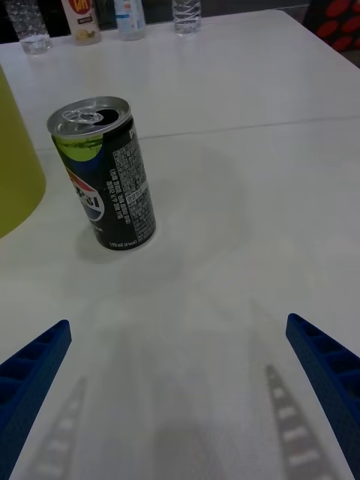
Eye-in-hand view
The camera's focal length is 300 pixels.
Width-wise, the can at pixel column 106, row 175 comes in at 4.9 cm.
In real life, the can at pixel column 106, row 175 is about 11.1 cm long.
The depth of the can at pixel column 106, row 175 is 18.5 cm.
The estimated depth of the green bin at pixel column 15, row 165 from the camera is 25.6 cm.
